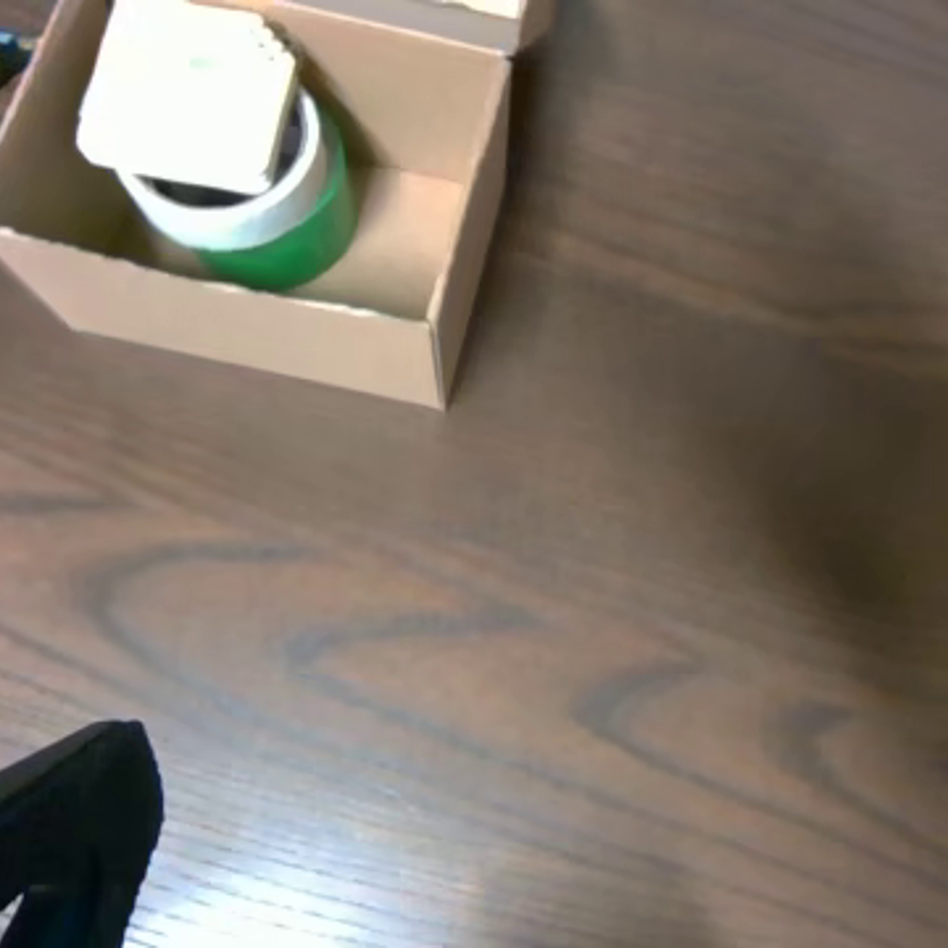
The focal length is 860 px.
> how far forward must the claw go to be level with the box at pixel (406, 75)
36cm
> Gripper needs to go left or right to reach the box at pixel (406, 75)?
left
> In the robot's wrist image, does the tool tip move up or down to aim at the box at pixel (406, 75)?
up
